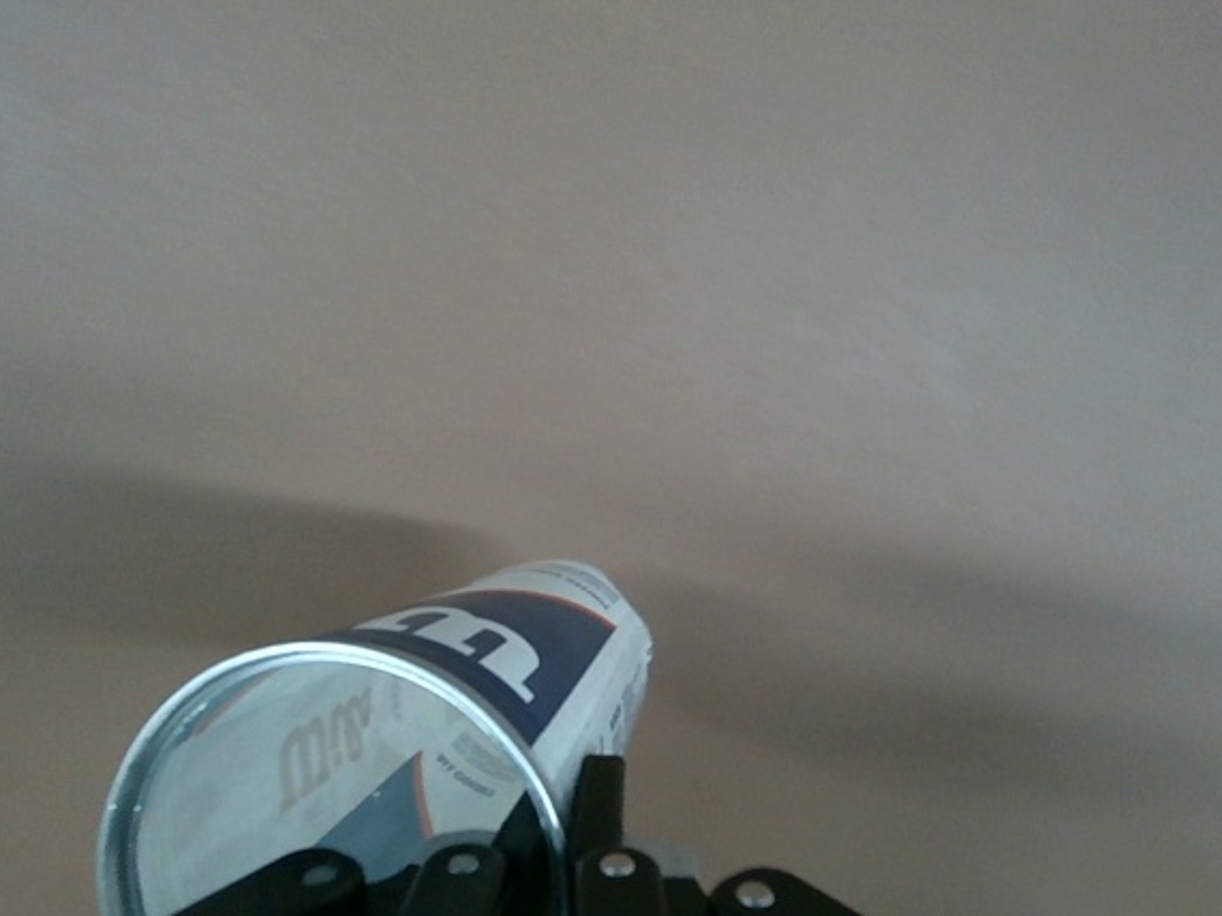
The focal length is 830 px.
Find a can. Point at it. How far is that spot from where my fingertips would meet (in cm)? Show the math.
Where the fingertips would meet: pixel (575, 836), depth ≈ 16.4 cm
Can: pixel (386, 739), depth ≈ 19.8 cm
Forward = object depth - fingertip depth = 19.8 - 16.4 = 3.4 cm
Right of the fingertips ≈ -4.7 cm
Down from the fingertips ≈ -1.0 cm
Total distance = √(forward² + right² + down²) = √(3.4² + (-4.7)² + (-1.0)²) = 5.9 cm
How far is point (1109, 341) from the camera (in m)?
0.452
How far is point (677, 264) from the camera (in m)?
0.412
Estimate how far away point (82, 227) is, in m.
0.371
